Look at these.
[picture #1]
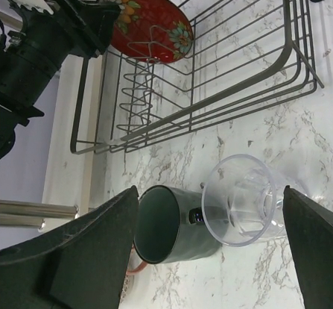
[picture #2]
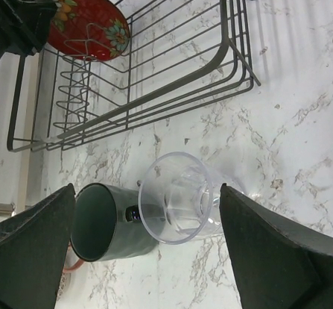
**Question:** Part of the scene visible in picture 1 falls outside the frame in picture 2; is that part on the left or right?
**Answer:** left

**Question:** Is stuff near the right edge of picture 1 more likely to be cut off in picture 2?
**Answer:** no

